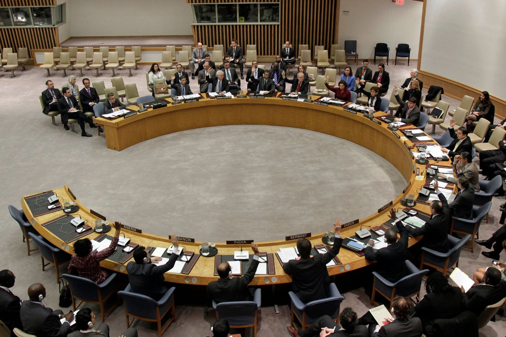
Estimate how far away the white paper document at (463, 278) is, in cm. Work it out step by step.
Opposite edges: (452, 271), (470, 287)
Actual size ≈ 28.8 cm
Apparent size = √((470 - 452)² + (287 - 271)²) = 24 px
Focal length ≈ 440 px
Distance = focal length × actual size / apparent size = 440 × 28.8 / 24 = 528.0 cm
